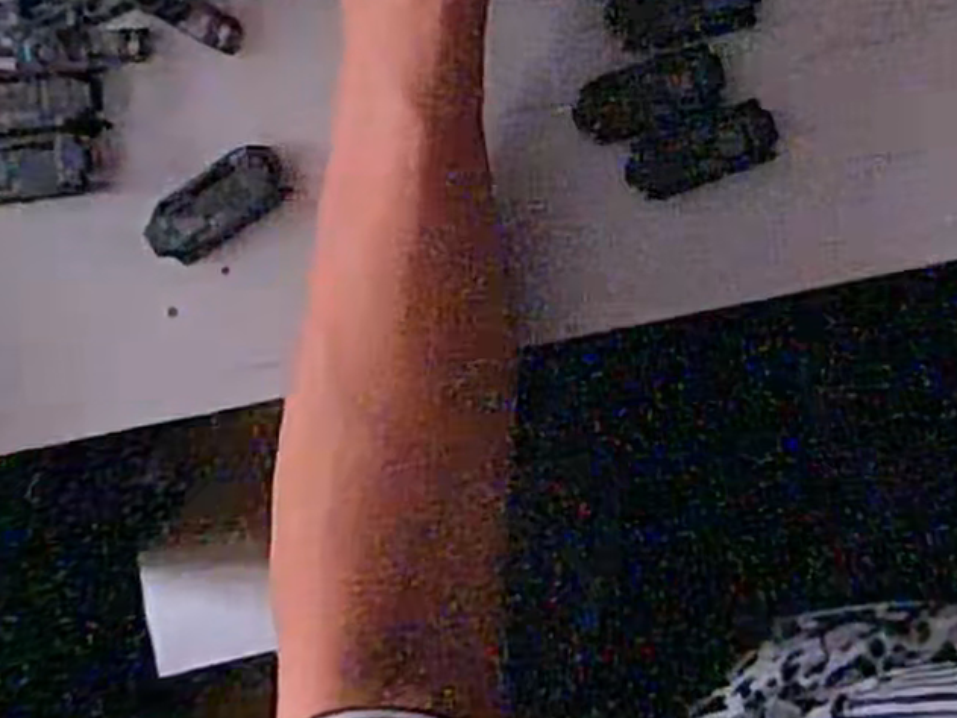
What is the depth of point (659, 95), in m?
0.340
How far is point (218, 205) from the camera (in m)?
0.341
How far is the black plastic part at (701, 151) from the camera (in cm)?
34.7
